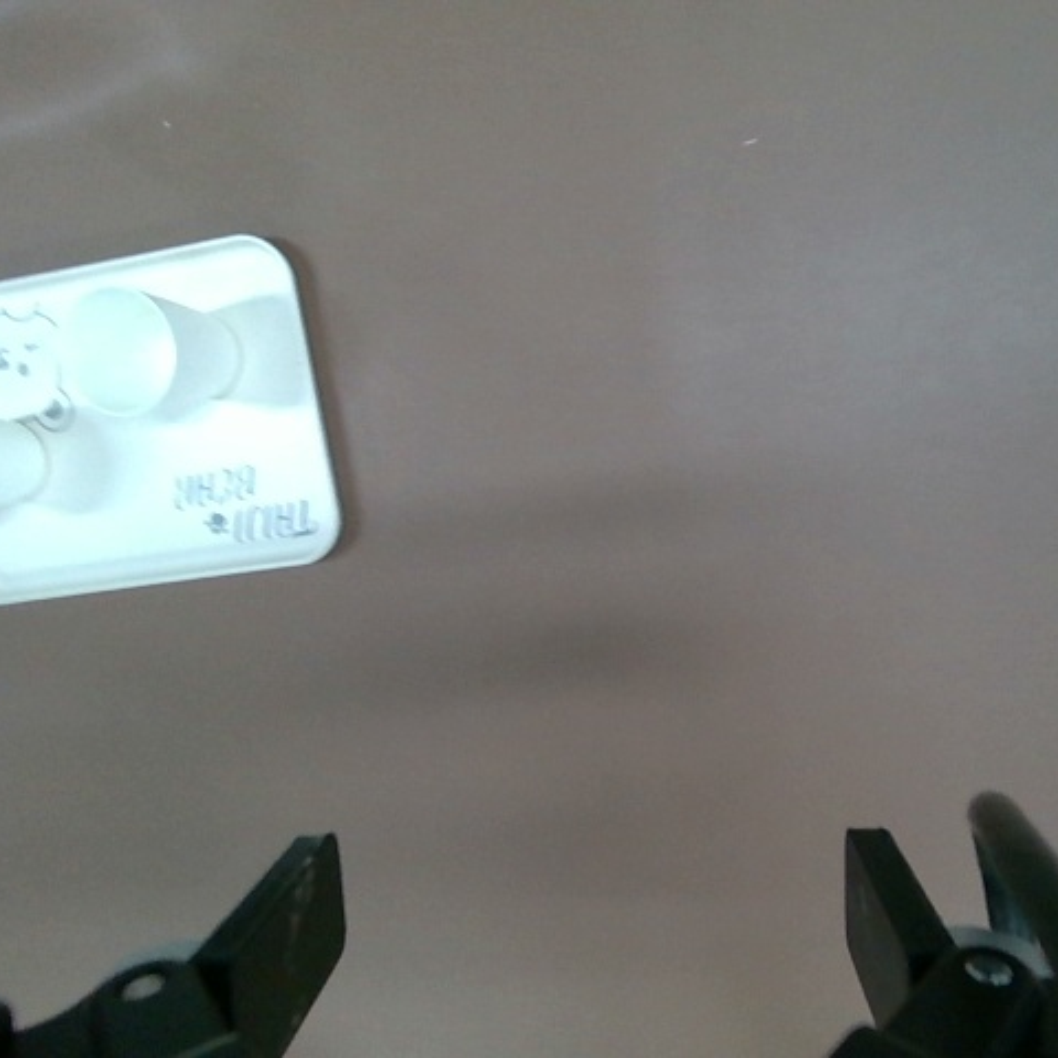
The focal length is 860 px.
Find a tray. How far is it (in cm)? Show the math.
Position in the image: (250, 519)
Edges: (91, 265), (152, 585)
Apparent span = sqrt((152 - 91)**2 + (585 - 265)**2) = 326 px
Real span ~ 22.4 cm
Depth = focal length * real span / apparent span = 860 * 22.4 / 326 = 59.1 cm
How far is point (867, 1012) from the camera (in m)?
0.588
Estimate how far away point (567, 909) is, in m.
0.606
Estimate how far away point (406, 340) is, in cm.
55.7
